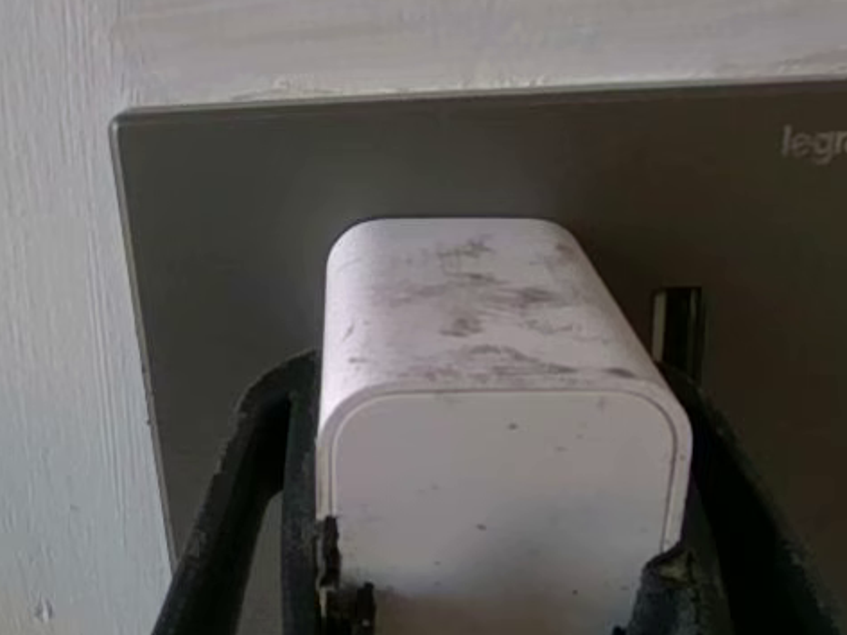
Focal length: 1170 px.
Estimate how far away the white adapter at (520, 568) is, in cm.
10.4
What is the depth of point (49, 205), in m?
0.14
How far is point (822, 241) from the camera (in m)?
0.13
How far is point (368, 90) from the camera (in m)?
0.13
